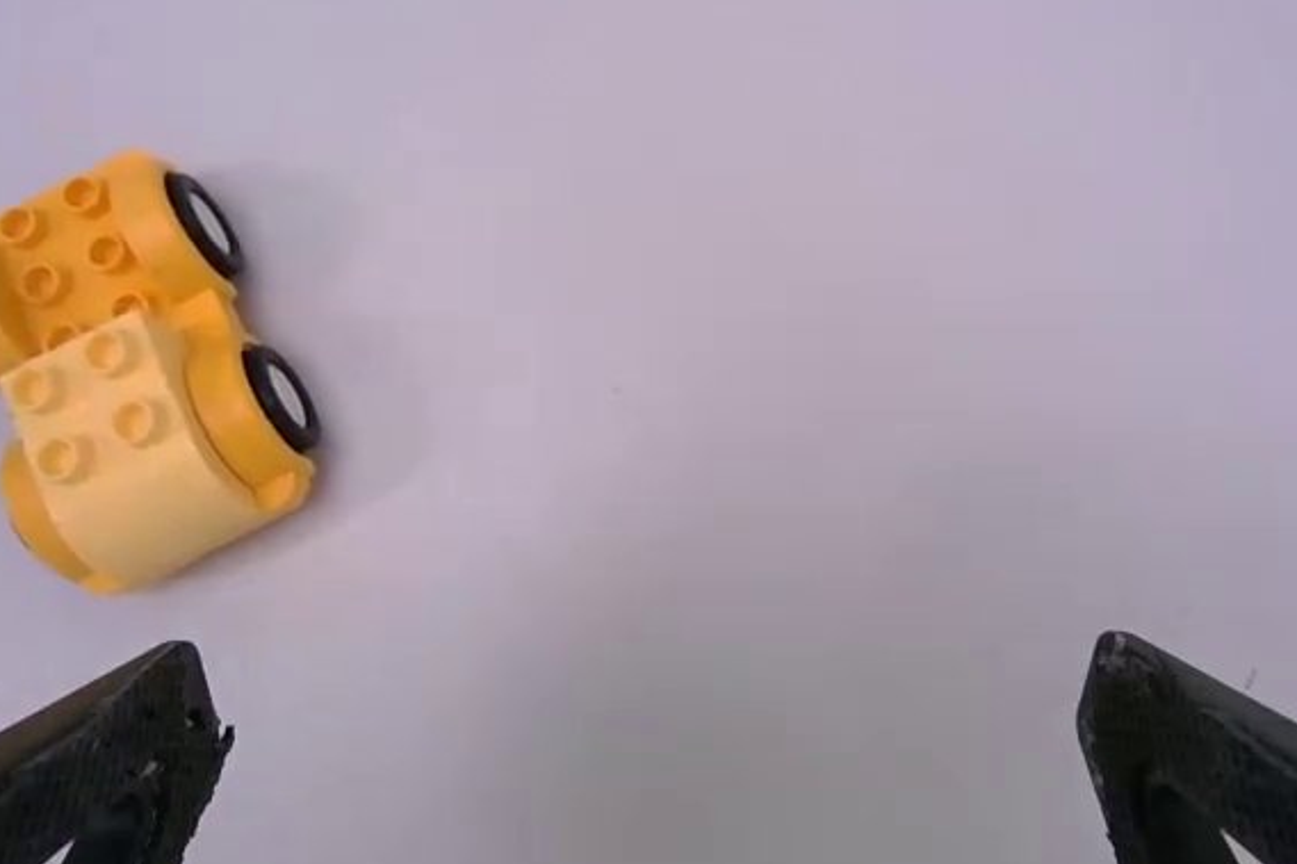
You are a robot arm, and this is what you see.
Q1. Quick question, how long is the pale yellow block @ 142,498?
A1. 5.3 cm

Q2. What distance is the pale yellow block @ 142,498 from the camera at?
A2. 17.8 cm

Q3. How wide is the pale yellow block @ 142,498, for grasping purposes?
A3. 3.3 cm

